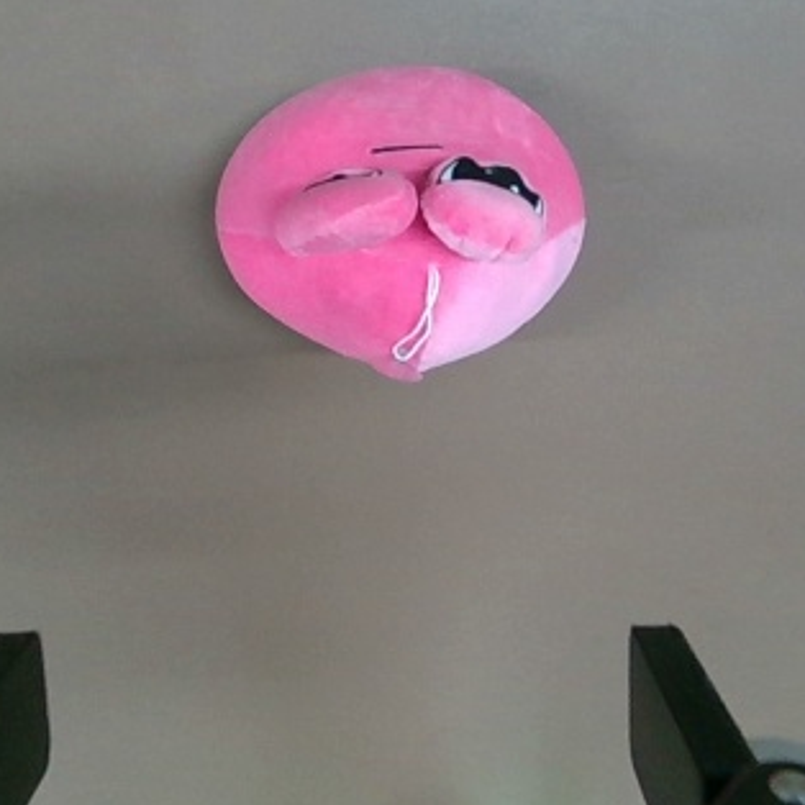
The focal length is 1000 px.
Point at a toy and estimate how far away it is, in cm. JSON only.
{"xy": [398, 239], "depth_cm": 43.7}
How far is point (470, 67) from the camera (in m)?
0.571
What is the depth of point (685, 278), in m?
0.602
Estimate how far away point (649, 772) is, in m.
0.136
